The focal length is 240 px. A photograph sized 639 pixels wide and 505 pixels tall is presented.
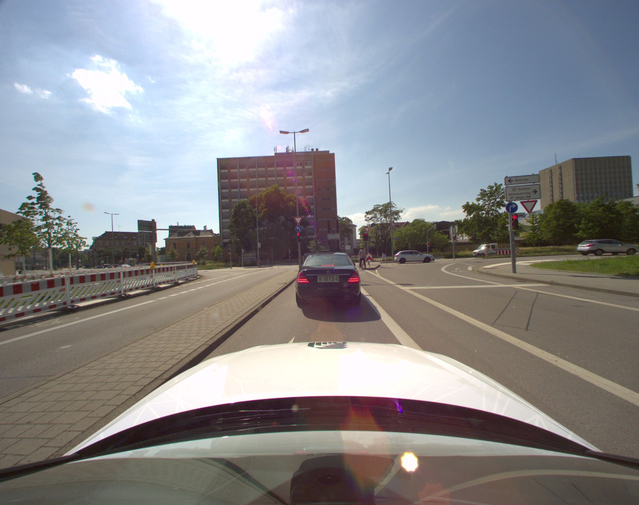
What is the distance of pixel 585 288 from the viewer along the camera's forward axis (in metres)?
8.50

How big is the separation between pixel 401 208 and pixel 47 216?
75012 millimetres

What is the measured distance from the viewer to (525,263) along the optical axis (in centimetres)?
1756

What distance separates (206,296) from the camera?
9.14 m

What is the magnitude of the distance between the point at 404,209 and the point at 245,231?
157 ft

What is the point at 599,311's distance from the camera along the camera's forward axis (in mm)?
5509

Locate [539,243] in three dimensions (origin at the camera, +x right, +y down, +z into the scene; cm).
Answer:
(5544, -196, 6143)

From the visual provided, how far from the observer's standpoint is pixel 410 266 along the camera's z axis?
21630 millimetres

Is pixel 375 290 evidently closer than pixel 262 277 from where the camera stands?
Yes

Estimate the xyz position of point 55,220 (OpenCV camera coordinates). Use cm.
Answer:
(-1330, -152, 1185)

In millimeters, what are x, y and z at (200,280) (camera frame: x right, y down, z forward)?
(-8743, 2059, 16966)

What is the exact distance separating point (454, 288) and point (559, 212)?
6484 centimetres

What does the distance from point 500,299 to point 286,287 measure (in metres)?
7.55

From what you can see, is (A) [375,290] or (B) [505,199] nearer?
(A) [375,290]

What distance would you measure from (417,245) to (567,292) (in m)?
48.5

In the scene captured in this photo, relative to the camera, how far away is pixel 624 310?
5678 millimetres

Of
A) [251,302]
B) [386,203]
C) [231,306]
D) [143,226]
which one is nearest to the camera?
[231,306]

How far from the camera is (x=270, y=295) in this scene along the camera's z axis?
788cm

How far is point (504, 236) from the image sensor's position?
1685 inches

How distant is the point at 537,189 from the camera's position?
12625 mm

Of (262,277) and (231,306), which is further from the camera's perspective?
(262,277)

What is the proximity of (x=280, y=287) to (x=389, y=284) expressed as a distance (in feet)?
16.1

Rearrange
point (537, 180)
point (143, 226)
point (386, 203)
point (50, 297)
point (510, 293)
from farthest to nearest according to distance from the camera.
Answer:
point (386, 203) > point (143, 226) > point (537, 180) > point (50, 297) > point (510, 293)
